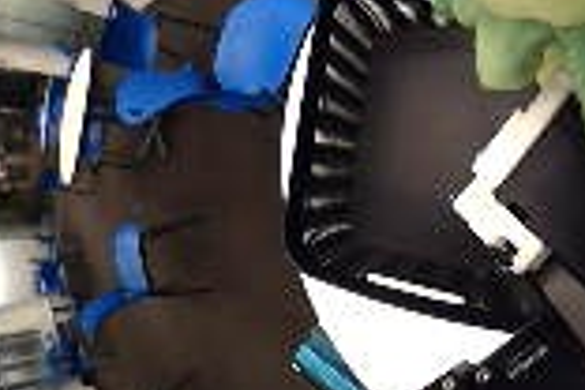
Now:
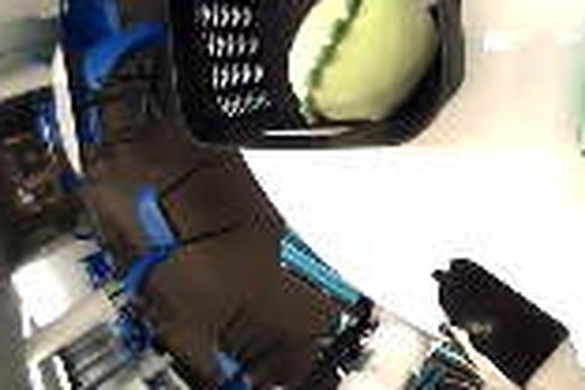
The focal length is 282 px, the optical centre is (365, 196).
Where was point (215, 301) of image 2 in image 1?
[164, 357]
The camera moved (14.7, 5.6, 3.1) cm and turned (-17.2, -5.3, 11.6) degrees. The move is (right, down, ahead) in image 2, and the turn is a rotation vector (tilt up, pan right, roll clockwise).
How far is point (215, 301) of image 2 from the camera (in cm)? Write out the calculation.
Match in image 1: (164, 357)
Lens distortion: too large to triangulate
Depth by eye ≈ 269.6 cm
